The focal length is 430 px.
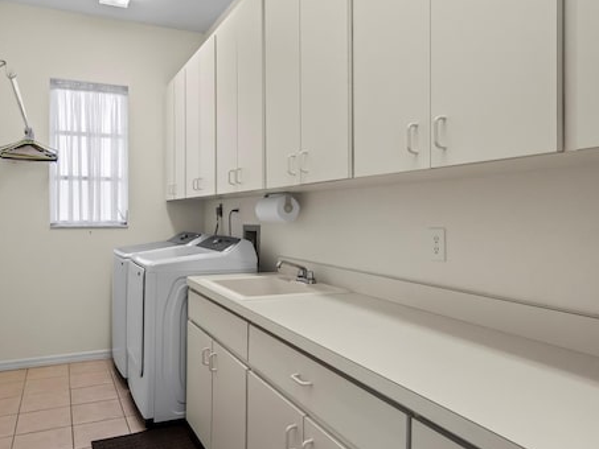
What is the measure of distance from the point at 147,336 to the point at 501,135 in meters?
2.06

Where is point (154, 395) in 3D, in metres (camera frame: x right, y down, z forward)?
(-0.83, 0.97, 2.39)

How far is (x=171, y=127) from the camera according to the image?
345cm

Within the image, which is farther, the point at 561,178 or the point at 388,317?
the point at 388,317

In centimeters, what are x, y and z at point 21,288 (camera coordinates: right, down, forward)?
(-220, 51, 317)

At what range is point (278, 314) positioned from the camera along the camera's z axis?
4.94ft

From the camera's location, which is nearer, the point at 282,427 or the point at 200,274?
the point at 282,427

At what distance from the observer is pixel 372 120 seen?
1.39 m

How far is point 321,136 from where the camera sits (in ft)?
5.34

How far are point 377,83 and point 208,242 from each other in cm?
193

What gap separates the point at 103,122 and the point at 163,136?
1.69ft

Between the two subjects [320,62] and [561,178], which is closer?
[561,178]

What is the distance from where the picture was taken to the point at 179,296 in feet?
7.84

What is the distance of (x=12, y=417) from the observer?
2.44m

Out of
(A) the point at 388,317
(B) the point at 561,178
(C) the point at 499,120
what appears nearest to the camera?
(C) the point at 499,120

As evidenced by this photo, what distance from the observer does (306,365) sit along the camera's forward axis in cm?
126

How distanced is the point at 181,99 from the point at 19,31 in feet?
4.60

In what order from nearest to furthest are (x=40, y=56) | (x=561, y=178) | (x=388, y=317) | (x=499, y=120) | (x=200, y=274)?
1. (x=499, y=120)
2. (x=561, y=178)
3. (x=388, y=317)
4. (x=200, y=274)
5. (x=40, y=56)

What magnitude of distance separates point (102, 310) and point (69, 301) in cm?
28

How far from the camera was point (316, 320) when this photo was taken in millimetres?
1449

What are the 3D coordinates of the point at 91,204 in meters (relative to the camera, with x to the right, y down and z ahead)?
(-1.74, -0.17, 3.40)

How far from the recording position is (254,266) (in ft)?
8.64

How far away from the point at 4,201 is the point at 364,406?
321cm
